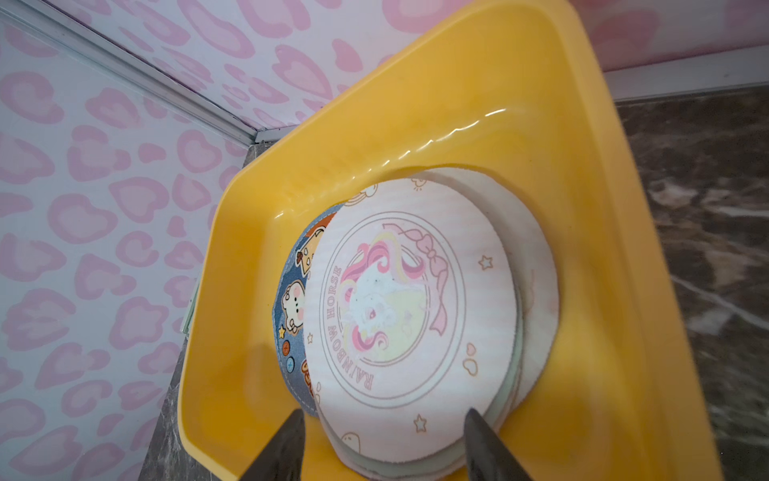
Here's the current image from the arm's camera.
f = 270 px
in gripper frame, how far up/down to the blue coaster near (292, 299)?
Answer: down: 88 millimeters
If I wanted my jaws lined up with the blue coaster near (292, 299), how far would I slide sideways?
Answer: left: 95 millimeters
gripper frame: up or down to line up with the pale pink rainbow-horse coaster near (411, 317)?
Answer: down
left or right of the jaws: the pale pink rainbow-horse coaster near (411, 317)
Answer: right
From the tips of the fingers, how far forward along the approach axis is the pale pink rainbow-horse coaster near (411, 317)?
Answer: approximately 75 millimeters
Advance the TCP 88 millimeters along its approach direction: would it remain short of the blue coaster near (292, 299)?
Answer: yes
